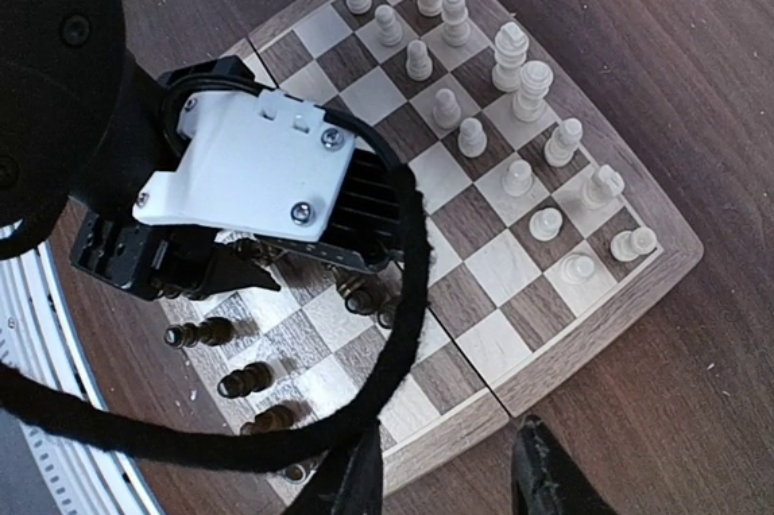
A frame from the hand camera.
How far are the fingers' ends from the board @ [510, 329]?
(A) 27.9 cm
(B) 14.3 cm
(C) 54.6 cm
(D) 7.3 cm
B

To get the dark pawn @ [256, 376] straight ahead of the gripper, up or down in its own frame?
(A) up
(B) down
B

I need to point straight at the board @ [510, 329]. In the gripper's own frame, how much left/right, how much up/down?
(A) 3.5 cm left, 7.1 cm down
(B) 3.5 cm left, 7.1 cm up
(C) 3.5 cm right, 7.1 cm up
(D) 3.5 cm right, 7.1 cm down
D

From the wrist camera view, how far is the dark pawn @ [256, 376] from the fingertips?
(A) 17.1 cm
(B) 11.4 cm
A

